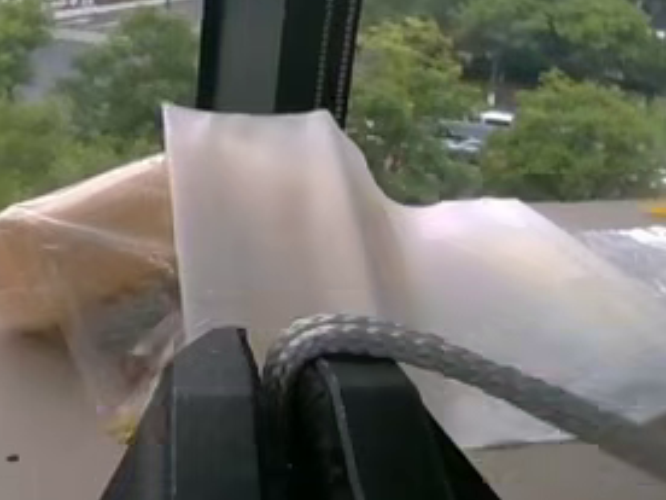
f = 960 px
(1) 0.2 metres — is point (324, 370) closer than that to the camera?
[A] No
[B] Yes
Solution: B
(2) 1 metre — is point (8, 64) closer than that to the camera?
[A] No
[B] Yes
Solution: B
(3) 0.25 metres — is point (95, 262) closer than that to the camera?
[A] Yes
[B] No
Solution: B
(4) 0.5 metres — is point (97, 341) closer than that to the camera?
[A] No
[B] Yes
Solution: B
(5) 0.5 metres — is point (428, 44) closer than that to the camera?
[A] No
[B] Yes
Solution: A
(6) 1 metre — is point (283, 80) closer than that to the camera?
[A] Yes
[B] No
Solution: A
